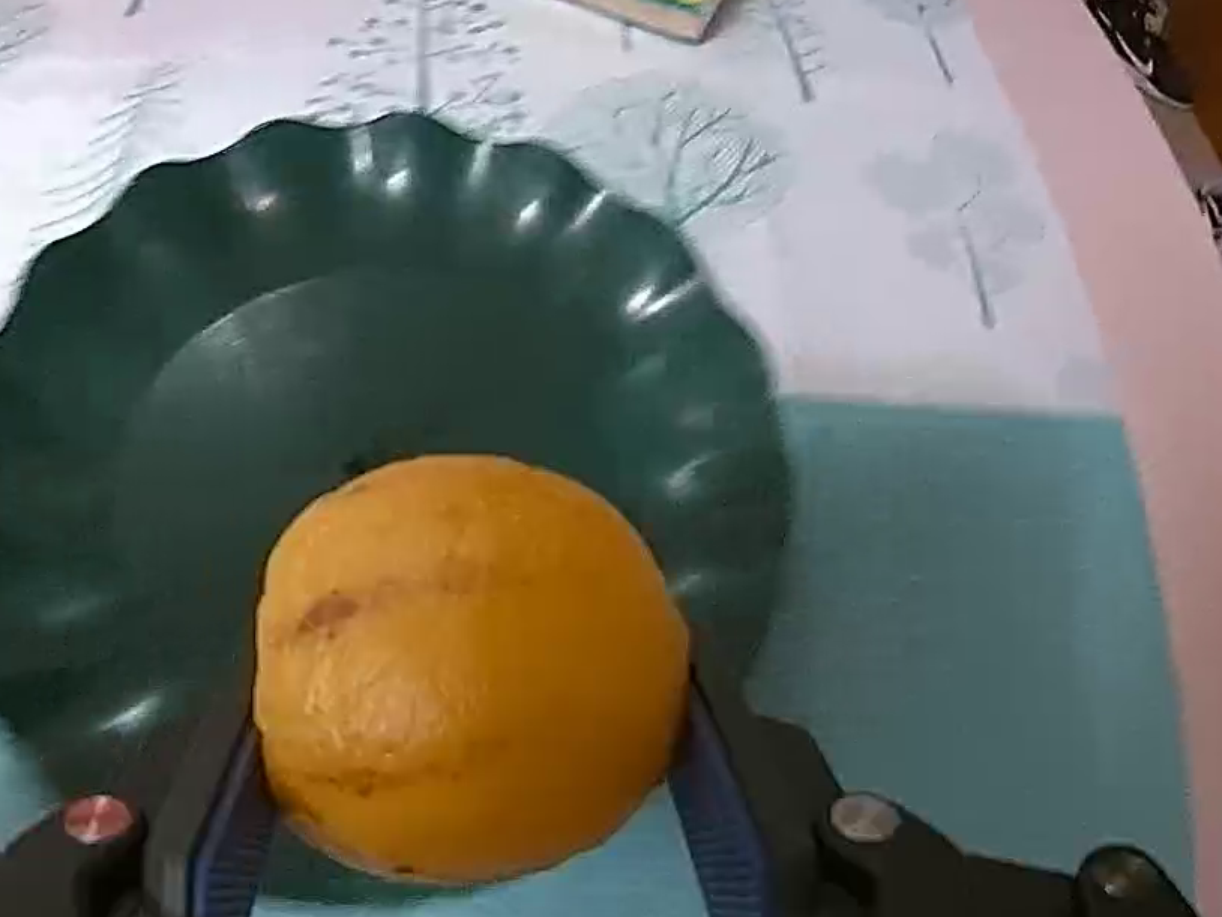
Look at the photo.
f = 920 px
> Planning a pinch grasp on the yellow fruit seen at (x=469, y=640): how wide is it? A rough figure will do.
5cm
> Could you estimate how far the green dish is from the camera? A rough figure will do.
28cm
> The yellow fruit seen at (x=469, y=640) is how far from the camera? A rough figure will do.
9cm
